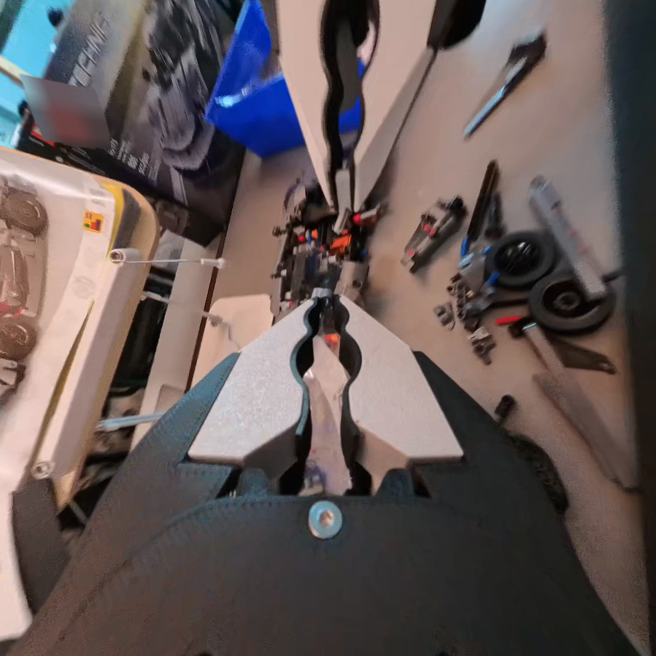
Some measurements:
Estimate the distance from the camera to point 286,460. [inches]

2.8 inches

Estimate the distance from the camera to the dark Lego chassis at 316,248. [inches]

10.8 inches

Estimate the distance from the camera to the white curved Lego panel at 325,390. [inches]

10.8 inches

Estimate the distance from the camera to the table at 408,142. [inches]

12.0 inches

